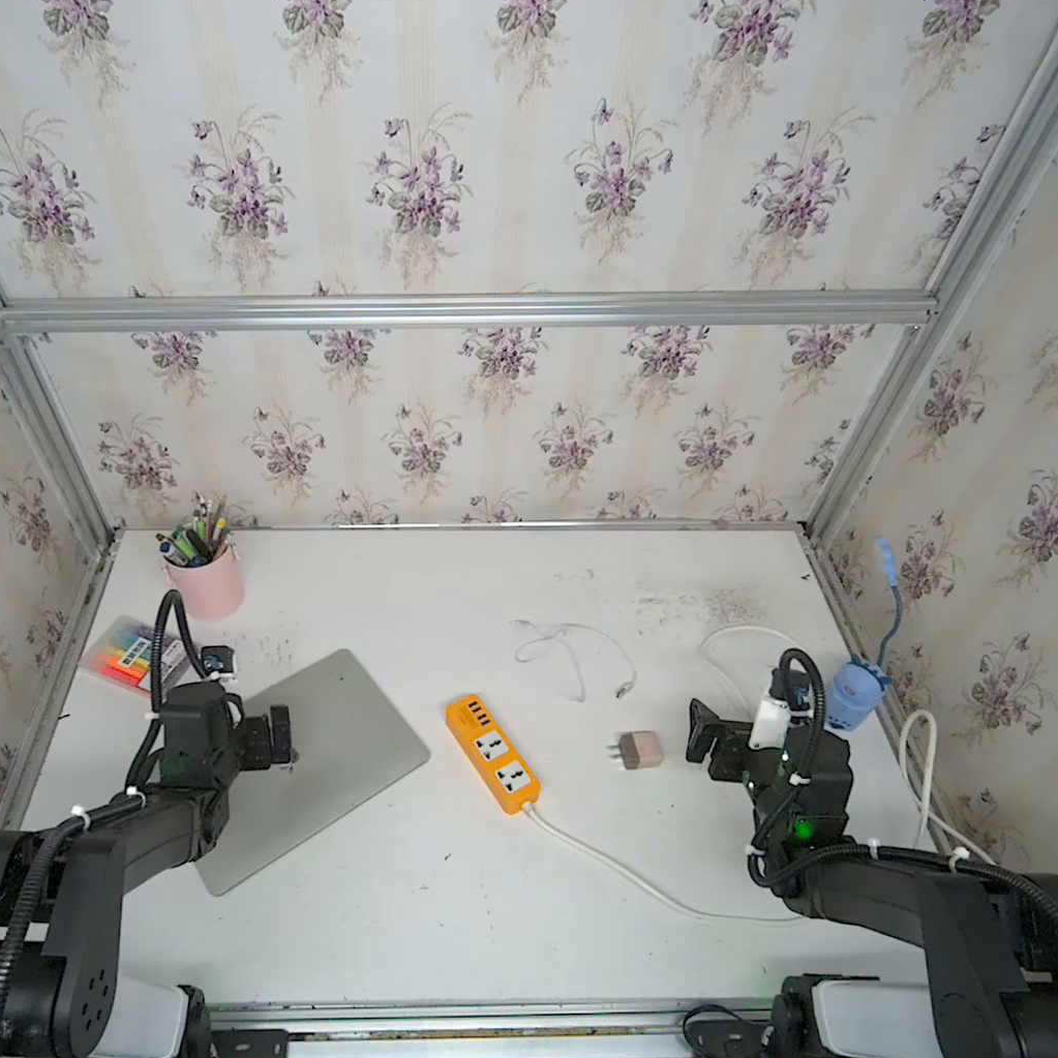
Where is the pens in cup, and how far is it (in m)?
(207, 536), 1.049 m
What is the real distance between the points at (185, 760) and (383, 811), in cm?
28.6
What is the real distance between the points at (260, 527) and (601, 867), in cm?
74.4
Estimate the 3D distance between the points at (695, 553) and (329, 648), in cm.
60.5
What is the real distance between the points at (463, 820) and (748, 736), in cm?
33.8
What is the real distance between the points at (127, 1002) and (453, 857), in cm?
40.4
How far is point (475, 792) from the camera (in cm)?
93.4
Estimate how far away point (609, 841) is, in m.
0.888
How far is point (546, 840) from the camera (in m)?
0.894
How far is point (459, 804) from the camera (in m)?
0.923
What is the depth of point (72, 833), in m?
0.509
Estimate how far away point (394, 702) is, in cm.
100.8
